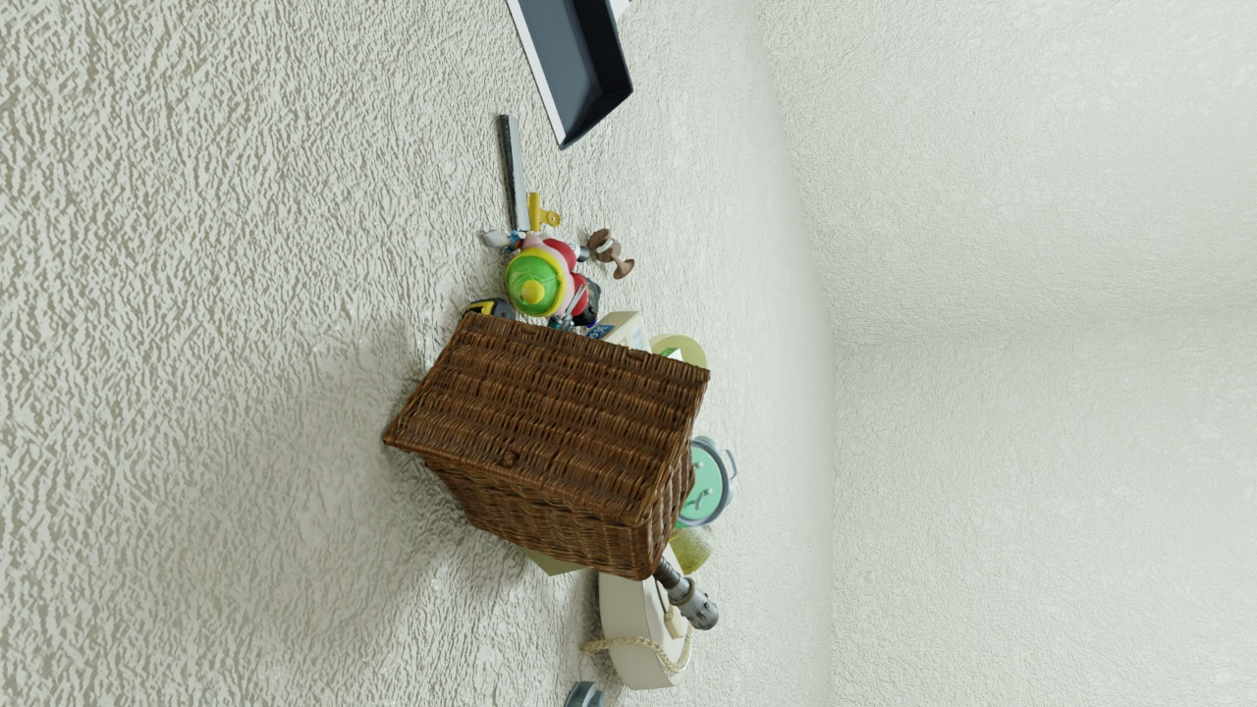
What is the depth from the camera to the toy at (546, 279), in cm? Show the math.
Opposite edges: (483, 233), (596, 317)
True size parallel to the image plane ≈ 15.8 cm
Size in the image = √((596 − 483)² + (317 − 233)²) = 141 px
Focal length ≈ 900 px
Distance from the camera = focal length × true size ÷ size in the image = 900 × 15.8 ÷ 141 = 100.9 cm
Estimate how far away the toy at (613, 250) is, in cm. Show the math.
Opposite edges: (593, 232), (627, 274)
True size parallel to the image plane ≈ 7.7 cm
Size in the image = √((627 − 593)² + (274 − 232)²) = 54 px
Distance from the camera = focal length × true size ÷ size in the image = 900 × 7.7 ÷ 54 = 128.3 cm
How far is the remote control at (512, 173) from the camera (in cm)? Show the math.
Opposite edges: (508, 115), (520, 231)
True size parallel to the image plane ≈ 13.7 cm
Size in the image = √((520 − 508)² + (231 − 115)²) = 117 px
Distance from the camera = focal length × true size ÷ size in the image = 900 × 13.7 ÷ 117 = 105.4 cm
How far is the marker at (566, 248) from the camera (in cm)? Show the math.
Opposite edges: (543, 242), (589, 254)
True size parallel to the image plane ≈ 6.1 cm
Size in the image = √((589 − 543)² + (254 − 242)²) = 48 px
Distance from the camera = focal length × true size ÷ size in the image = 900 × 6.1 ÷ 48 = 114.4 cm
